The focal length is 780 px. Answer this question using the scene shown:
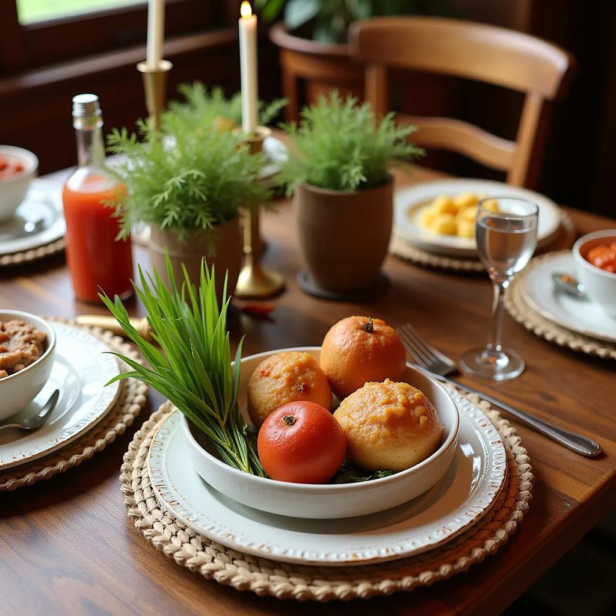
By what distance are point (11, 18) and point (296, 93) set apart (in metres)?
1.00

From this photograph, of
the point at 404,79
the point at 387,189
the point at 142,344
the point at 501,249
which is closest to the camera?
the point at 142,344

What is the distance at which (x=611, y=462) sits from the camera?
32.3 inches

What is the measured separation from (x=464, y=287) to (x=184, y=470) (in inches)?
24.4

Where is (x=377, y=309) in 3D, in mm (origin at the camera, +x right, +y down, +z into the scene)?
(103, 2, 1156)

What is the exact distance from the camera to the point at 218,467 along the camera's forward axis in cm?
69

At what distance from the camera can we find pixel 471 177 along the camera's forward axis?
315 centimetres

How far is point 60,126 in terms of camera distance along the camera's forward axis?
253 centimetres

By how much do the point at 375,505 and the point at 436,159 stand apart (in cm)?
249

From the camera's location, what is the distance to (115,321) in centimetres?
106

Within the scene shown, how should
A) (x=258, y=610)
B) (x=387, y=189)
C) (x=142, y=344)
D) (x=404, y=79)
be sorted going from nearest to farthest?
(x=258, y=610), (x=142, y=344), (x=387, y=189), (x=404, y=79)

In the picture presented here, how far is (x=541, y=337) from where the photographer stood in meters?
1.08

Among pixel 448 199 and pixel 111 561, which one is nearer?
pixel 111 561

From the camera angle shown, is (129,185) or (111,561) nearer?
(111,561)

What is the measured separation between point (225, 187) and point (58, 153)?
1.76 meters

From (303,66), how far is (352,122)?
171cm

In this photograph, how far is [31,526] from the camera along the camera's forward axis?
29.2 inches

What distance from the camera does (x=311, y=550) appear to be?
2.13 feet

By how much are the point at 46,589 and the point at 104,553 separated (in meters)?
0.06

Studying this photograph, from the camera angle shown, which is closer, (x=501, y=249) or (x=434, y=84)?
(x=501, y=249)

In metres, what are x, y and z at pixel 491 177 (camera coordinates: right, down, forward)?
(0.74, -0.53, 3.16)

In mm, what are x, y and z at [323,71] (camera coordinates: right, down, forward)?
(53, -821, 2701)

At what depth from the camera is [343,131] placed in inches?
43.2
